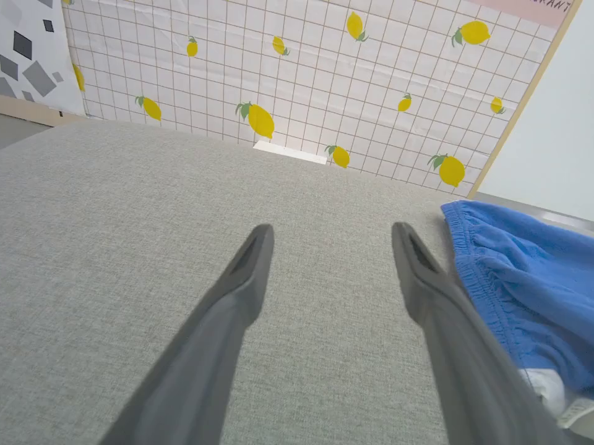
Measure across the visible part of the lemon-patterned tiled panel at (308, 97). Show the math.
True size ≈ 126.8 cm
Endpoints: (83, 97), (528, 97)
Size in the image = 528 - 83 = 445 px
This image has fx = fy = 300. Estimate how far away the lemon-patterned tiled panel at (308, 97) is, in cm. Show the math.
Depth = focal length * true size / size in the image = 300 * 126.8 / 445 = 85.5 cm
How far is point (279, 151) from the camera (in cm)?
89.0
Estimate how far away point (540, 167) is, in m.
1.032
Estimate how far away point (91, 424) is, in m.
0.134
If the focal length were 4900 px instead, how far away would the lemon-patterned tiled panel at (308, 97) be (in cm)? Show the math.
Depth = focal length * true size / size in the image = 4900 * 126.8 / 445 = 1396.2 cm
